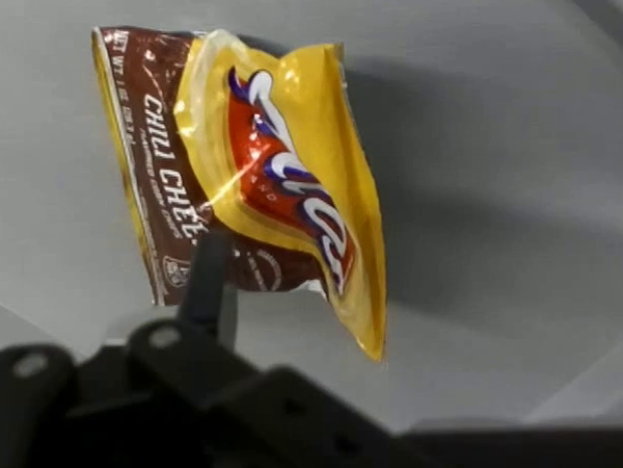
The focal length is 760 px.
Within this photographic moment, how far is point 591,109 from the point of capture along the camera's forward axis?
0.301 m

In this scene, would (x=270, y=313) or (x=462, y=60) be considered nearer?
(x=462, y=60)

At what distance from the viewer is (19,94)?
304mm

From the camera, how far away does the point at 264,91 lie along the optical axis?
0.813 feet

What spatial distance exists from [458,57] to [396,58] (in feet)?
0.079

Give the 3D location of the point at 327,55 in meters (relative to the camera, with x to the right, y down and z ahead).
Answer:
(0.005, -0.054, 0.224)

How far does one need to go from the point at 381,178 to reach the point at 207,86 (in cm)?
8.9

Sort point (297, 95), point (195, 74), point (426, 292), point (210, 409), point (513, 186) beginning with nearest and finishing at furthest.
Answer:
point (210, 409) < point (297, 95) < point (195, 74) < point (513, 186) < point (426, 292)

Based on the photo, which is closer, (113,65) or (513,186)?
(113,65)

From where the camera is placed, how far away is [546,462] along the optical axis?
0.092 m

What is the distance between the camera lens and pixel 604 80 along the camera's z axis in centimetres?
29.5

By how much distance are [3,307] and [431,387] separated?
0.209m

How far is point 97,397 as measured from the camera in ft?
0.356

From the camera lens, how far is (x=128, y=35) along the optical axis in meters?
0.275

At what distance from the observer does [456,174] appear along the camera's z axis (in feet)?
1.041

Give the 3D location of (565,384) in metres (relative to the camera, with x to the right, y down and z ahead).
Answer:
(0.122, 0.072, 0.375)

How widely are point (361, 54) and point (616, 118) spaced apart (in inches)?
4.15

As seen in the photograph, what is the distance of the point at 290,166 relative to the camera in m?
0.268

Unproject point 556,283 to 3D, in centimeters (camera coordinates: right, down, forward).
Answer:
(10.9, 2.2, 34.5)

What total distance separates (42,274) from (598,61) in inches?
10.12

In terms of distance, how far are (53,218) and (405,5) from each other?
178 mm

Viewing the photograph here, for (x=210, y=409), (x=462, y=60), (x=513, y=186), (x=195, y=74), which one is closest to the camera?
(x=210, y=409)

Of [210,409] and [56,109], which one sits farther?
[56,109]
